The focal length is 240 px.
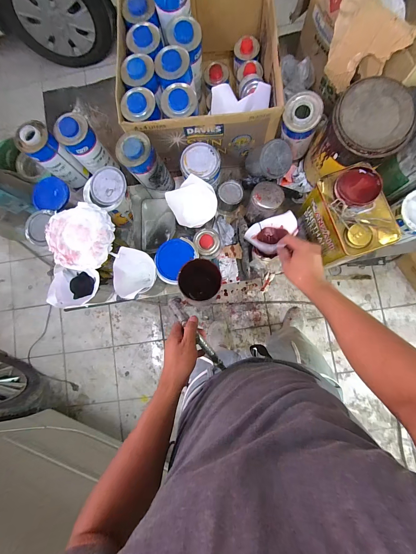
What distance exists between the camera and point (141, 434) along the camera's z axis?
0.373 m

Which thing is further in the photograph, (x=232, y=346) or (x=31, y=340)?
(x=31, y=340)

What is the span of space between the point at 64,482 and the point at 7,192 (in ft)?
4.700

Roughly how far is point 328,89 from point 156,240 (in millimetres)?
644

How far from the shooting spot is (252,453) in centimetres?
25.0

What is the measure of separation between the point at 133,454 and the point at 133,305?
1.223 meters

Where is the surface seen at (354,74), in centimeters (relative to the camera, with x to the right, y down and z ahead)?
(32.5, -44.9, 54.2)

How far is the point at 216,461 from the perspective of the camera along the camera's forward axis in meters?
0.252

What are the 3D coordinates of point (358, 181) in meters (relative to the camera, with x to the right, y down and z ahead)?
(0.290, -0.184, 0.470)

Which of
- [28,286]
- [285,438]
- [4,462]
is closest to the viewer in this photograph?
[285,438]

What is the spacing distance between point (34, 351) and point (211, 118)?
1.701 metres

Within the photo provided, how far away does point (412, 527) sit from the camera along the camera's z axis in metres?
0.165

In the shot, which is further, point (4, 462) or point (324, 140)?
point (4, 462)

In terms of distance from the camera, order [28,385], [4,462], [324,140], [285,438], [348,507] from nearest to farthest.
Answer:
[348,507] → [285,438] → [324,140] → [4,462] → [28,385]

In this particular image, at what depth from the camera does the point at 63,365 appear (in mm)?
1513

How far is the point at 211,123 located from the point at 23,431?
1.482 m

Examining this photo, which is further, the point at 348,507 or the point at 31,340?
the point at 31,340

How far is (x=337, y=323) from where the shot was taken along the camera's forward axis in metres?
0.419

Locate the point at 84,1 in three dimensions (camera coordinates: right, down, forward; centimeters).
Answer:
(-72.1, -161.2, 143.1)

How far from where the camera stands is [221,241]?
712 millimetres

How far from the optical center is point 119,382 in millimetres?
1466

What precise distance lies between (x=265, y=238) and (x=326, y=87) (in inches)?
18.52

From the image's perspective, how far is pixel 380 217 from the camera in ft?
1.513
